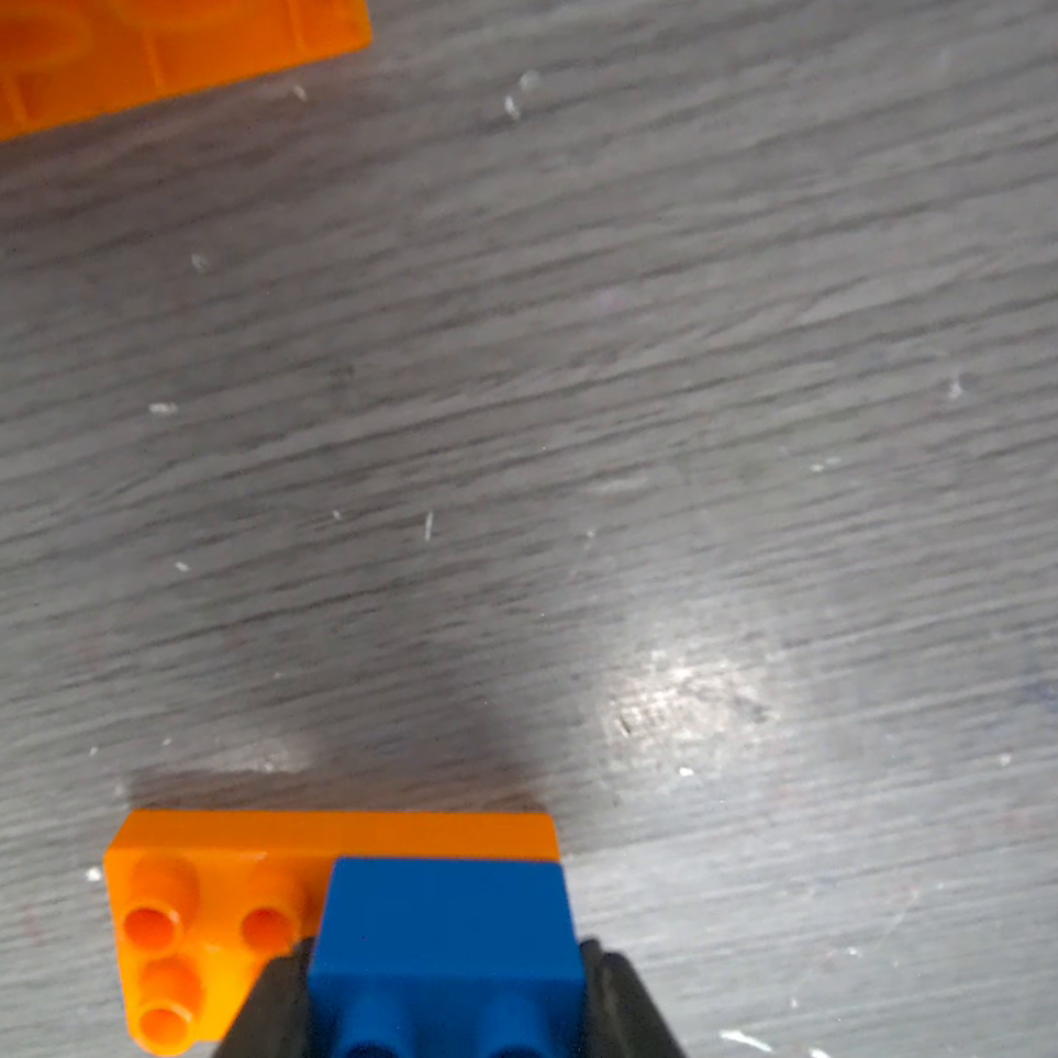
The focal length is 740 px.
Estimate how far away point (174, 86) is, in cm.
7.7
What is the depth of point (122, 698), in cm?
10.0
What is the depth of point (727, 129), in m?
0.080
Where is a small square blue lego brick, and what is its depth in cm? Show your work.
Pixel: (445, 962)
Endpoints: (313, 1029), (577, 1036)
Size in pixels = √((577 - 313)² + (1036 - 1029)²) = 264 px
Actual size ≈ 2.7 cm
Depth = focal length × actual size / size in pixels = 740 × 2.7 / 264 = 7.6 cm
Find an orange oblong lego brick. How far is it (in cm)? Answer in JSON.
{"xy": [218, 880], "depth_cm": 9.4}
